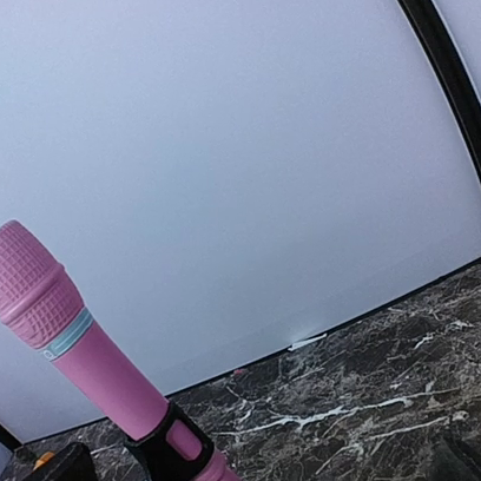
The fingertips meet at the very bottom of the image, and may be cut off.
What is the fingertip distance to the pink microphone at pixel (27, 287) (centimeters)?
It measures 14.2 cm.
